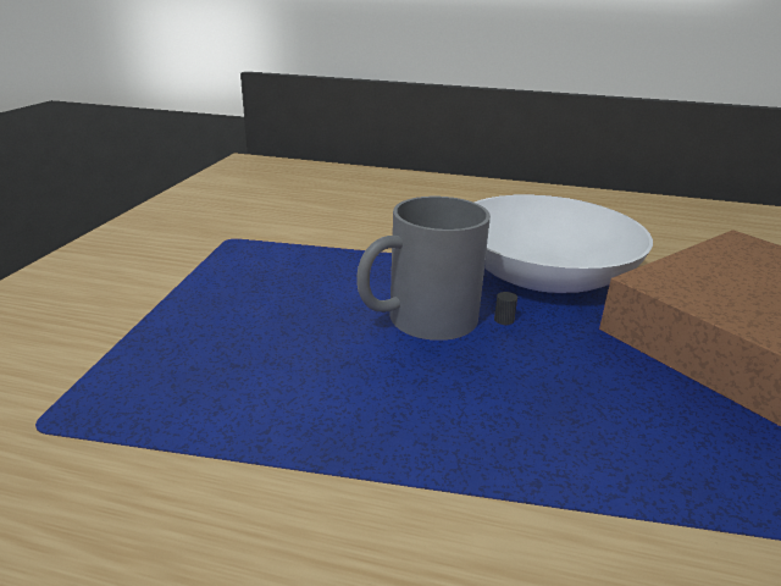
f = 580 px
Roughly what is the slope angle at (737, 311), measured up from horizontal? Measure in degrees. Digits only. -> 0
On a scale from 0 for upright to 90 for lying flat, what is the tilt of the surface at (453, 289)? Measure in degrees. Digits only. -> 0
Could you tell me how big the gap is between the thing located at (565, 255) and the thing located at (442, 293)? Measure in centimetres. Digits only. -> 2
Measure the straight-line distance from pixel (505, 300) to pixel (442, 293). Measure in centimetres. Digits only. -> 7
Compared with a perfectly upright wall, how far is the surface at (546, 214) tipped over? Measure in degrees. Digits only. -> 32
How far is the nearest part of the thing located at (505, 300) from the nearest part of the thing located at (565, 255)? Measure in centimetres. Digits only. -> 2
